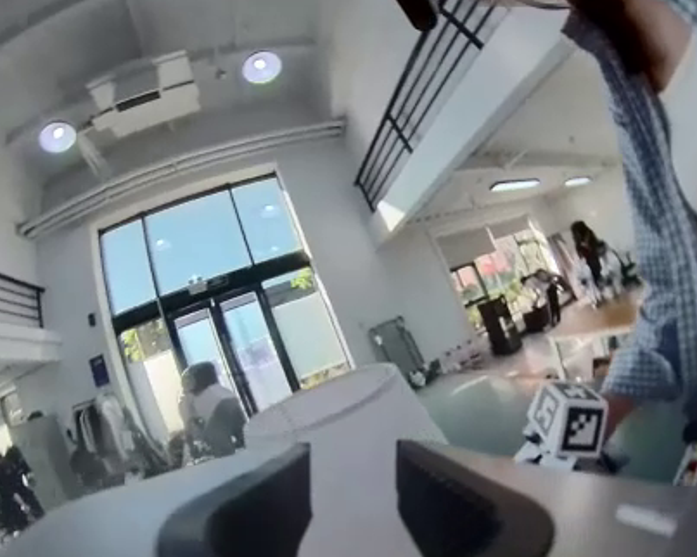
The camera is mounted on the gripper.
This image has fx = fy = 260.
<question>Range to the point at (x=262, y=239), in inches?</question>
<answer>That's 161.2in.</answer>
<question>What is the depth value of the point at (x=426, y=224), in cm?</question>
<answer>462.1cm or so.</answer>
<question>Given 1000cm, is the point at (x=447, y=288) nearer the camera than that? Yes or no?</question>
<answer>yes</answer>
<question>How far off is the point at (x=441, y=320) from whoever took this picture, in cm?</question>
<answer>Its depth is about 416.7cm.</answer>
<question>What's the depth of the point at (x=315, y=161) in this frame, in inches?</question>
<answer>About 172.1in from the camera.</answer>
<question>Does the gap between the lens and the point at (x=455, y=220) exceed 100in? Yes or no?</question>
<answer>yes</answer>
